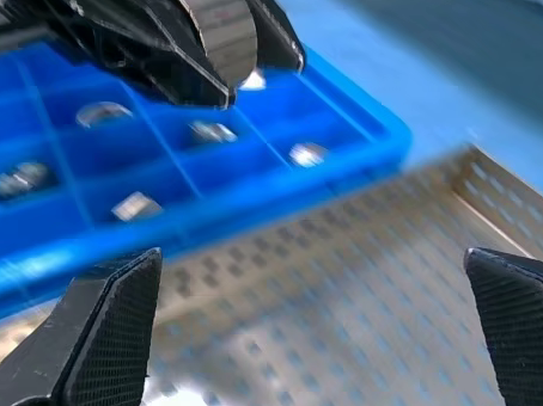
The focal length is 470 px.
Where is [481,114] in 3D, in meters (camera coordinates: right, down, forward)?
(0.178, -0.075, 0.402)

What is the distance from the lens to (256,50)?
14.3 centimetres

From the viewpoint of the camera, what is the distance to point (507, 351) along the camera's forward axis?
8.7 centimetres

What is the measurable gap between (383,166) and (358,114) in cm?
4.9

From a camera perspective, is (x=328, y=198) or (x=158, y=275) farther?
(x=328, y=198)

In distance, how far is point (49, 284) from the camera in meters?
0.181

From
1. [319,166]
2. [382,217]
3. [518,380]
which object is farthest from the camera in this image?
[382,217]

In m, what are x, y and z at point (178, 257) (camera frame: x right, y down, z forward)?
(-0.043, 0.025, 0.217)

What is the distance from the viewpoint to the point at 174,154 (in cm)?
27.8

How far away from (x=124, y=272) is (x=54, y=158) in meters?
0.215

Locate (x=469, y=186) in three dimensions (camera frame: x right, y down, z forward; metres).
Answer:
(0.133, -0.011, 0.317)

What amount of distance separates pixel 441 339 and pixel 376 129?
127 millimetres

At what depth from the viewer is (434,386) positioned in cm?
22.2

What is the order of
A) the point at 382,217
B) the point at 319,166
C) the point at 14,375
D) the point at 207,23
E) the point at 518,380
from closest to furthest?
1. the point at 14,375
2. the point at 518,380
3. the point at 207,23
4. the point at 319,166
5. the point at 382,217

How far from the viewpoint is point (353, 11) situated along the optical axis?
54.5 cm

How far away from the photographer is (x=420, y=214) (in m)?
0.304

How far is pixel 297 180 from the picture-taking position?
9.17 inches

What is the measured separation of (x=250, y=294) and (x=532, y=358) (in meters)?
0.179

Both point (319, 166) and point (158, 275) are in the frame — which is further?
point (319, 166)

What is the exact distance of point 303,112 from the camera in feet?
1.093

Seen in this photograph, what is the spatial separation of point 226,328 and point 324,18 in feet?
1.315

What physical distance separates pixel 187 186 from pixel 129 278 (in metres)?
0.181

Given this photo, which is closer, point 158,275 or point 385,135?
point 158,275
